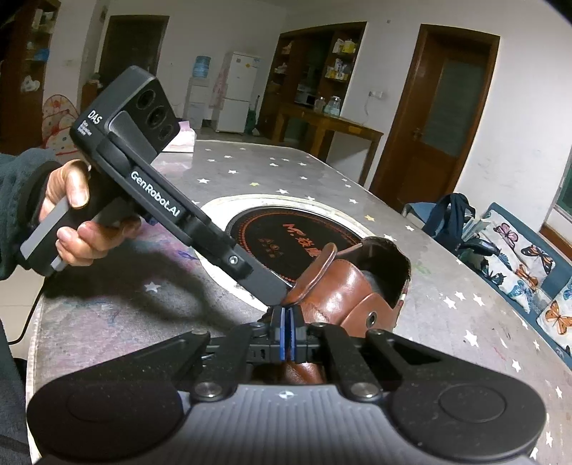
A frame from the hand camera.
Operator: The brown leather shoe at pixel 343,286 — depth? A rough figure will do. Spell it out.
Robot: seventeen centimetres
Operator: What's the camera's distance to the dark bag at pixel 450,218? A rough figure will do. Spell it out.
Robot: one hundred nine centimetres
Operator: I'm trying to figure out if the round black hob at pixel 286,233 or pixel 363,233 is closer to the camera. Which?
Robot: the round black hob at pixel 286,233
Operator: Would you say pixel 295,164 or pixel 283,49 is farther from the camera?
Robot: pixel 283,49
